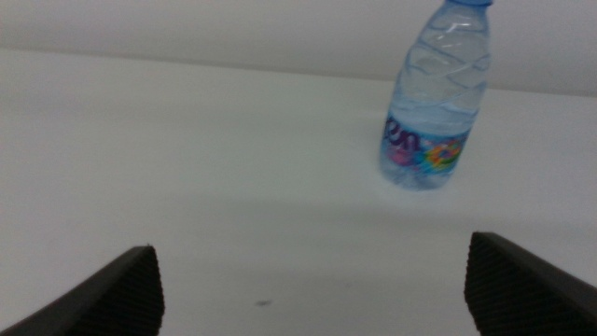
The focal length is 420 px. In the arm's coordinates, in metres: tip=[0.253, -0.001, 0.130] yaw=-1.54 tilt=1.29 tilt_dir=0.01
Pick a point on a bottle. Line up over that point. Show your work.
Bottle: pixel (440, 82)
Spot straight below the gripper: below the picture
Gap right in the picture ≈ 0.094 m
Gap up in the picture ≈ 0.198 m
Picture right, in the arm's axes = (cos(yaw), sin(yaw)) = (cos(-1.54), sin(-1.54)) = (0.031, -1.000)
Picture up, in the arm's axes = (-sin(yaw), cos(yaw)) = (1.000, 0.031)
Move = gap right × picture right + gap up × picture up = 0.094 × (0.031, -1.000) + 0.198 × (1.000, 0.031) = (0.201, -0.088) m
New position = tip + move = (0.253, -0.001) + (0.201, -0.088) = (0.454, -0.089) m
Length of the move = √(0.201² + (-0.088)²) = 0.219 m
Lined up before moving (within 0.02 m)? 0.219 ≥ 0.02, so no
